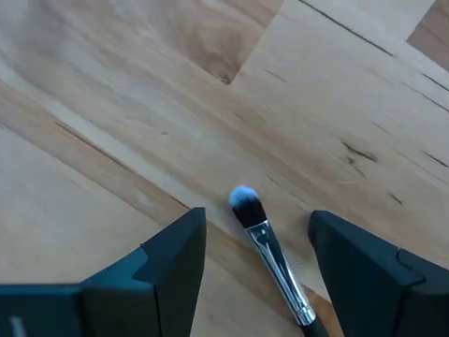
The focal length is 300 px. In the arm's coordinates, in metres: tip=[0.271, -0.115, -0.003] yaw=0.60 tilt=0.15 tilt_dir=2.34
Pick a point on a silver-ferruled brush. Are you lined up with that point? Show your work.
Silver-ferruled brush: pixel (266, 245)
Where the gripper would land: (265, 223)
Error right in the picture: about 0.000 m
Error up in the picture: about -0.006 m
Picture right, in the arm's axes = (cos(yaw), sin(yaw)) = (cos(0.60), sin(0.60)) = (0.825, 0.565)
Picture up, in the arm's axes = (-sin(yaw), cos(yaw)) = (-0.565, 0.825)
Move = error right * picture right + error up * picture up = 0.000 * (0.825, 0.565) + (-0.006) * (-0.565, 0.825) = (0.003, -0.005) m
Target = tip + move = (0.271, -0.115) + (0.003, -0.005) = (0.274, -0.120) m
Length of the move = sqrt(0.003^2 + (-0.005)^2) = 0.006 m
Lined up (within 0.02 m)? 0.006 < 0.02, so yes
